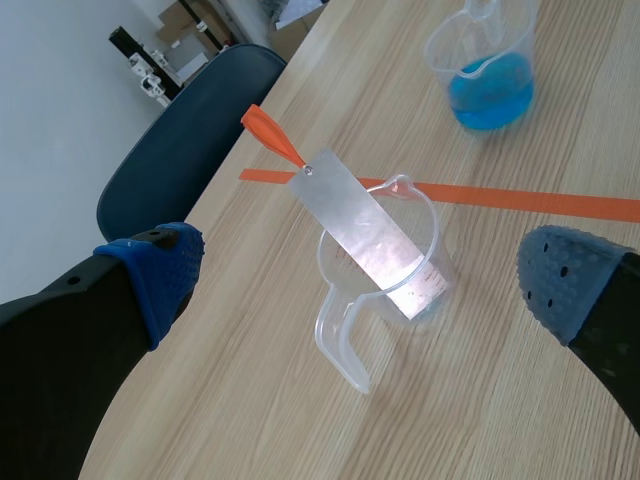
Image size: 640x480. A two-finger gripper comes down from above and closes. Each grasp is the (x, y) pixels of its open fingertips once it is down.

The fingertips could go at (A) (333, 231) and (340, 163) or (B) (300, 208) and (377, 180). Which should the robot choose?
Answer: B

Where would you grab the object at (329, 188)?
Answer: [[303, 234], [383, 179]]

